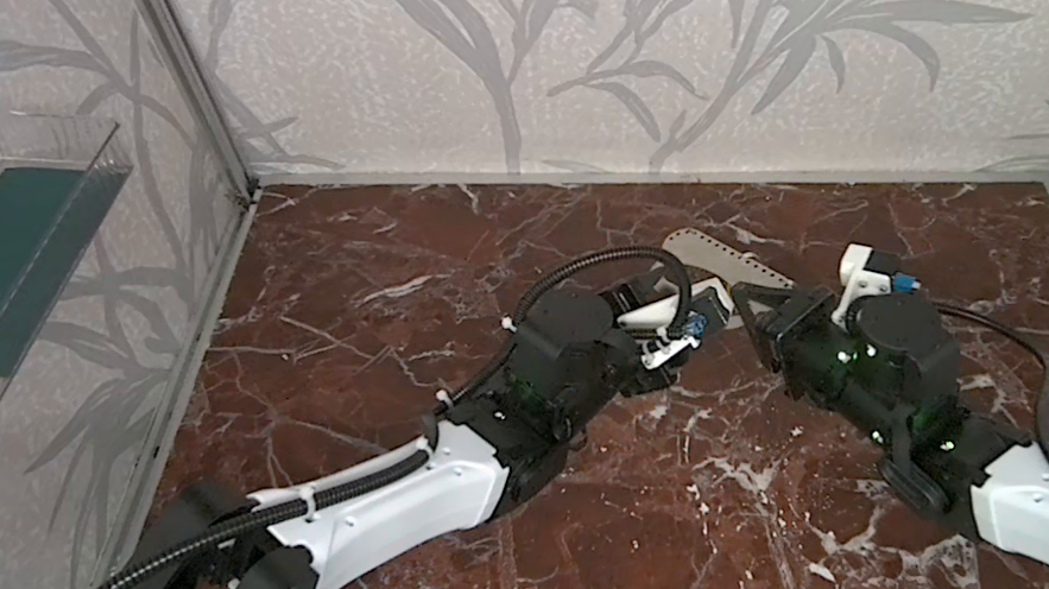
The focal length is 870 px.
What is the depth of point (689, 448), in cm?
97.7
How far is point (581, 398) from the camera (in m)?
0.693
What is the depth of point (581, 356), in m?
0.644
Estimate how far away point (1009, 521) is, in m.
0.580
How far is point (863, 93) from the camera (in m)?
1.184
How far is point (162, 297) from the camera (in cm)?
108.2
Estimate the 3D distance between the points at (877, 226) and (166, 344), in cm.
93.8
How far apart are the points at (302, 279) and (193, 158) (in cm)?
22.1
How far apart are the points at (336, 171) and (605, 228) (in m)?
0.407
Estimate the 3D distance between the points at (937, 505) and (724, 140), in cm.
71.3
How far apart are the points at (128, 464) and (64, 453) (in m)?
0.120
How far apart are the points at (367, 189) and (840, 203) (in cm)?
66.6
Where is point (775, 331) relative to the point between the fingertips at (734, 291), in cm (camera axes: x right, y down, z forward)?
1.9, 2.9, -10.3
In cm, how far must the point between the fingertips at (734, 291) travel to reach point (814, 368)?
12.6
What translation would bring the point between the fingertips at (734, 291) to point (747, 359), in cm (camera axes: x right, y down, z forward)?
4.7, 9.1, 24.2
